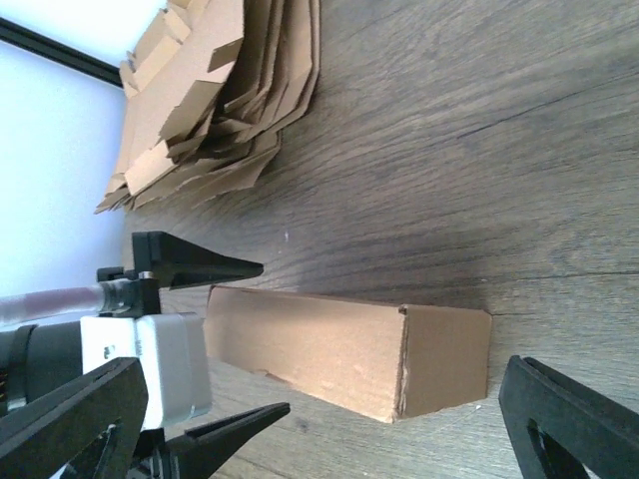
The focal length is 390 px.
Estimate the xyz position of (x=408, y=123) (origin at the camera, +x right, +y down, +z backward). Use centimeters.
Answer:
(7.2, -9.1, -30.5)

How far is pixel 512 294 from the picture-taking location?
23.1cm

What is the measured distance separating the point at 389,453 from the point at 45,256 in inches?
28.42

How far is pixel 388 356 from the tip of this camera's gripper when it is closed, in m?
0.091

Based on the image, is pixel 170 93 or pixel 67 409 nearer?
pixel 67 409

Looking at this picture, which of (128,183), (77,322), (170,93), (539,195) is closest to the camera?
(77,322)

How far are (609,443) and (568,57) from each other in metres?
0.241

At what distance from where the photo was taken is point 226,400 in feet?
1.396

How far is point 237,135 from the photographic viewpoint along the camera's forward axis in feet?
1.464

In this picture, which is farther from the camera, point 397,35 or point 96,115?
point 96,115

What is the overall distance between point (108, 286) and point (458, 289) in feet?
0.668

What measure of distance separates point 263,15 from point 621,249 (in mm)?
405

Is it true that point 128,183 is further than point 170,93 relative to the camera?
No

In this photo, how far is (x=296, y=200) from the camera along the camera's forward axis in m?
0.391

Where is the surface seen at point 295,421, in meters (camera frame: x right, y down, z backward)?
(-0.020, 0.162, -0.345)

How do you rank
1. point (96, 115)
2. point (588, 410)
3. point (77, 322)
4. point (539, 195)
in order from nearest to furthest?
point (588, 410) < point (77, 322) < point (539, 195) < point (96, 115)

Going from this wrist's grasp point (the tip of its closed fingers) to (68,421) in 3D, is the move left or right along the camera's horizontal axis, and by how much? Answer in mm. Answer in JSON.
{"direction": "left", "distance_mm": 45}

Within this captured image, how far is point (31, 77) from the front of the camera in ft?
2.474

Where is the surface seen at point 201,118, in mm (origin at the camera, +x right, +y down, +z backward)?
(-122, -127, -407)

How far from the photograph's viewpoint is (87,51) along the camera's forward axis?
80.1cm

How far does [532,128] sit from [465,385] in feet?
0.521

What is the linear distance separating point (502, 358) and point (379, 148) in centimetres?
18.3

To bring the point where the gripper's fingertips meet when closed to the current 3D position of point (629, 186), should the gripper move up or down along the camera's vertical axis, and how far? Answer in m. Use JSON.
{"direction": "up", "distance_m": 0.062}

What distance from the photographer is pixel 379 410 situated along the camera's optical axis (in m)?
0.175

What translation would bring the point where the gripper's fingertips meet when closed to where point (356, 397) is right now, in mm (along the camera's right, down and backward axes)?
(17, 41, -90)

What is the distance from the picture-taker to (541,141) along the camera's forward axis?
0.232 m

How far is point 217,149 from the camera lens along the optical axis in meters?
0.453
